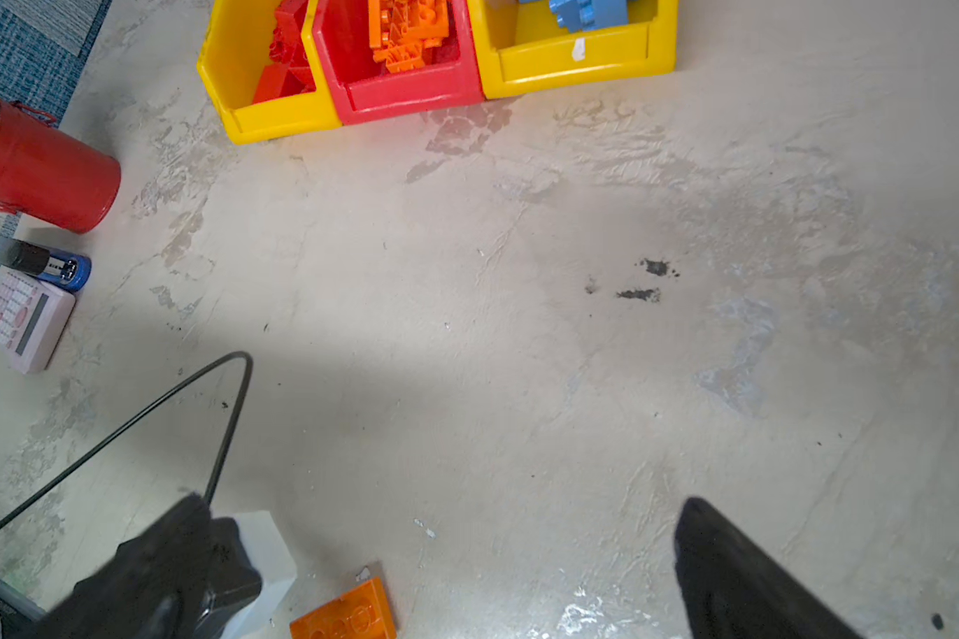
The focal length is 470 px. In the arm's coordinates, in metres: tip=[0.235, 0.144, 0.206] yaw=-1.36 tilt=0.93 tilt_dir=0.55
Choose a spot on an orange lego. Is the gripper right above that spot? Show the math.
Orange lego: pixel (346, 630)
Where the gripper would land: (587, 501)
Gap right in the picture ≈ -0.147 m
Gap up in the picture ≈ -0.070 m
Picture right, in the arm's axes = (cos(yaw), sin(yaw)) = (cos(-1.36), sin(-1.36)) = (0.209, -0.978)
Picture up, in the arm's axes = (-sin(yaw), cos(yaw)) = (0.978, 0.209)
Move = gap right × picture right + gap up × picture up = -0.147 × (0.209, -0.978) + (-0.070) × (0.978, 0.209) = (-0.099, 0.129) m
Goal = tip + move = (0.235, 0.144) + (-0.099, 0.129) = (0.136, 0.273) m
Length of the move = √((-0.099)² + 0.129²) = 0.163 m
Lined up (within 0.02 m)? 0.163 ≥ 0.02, so no
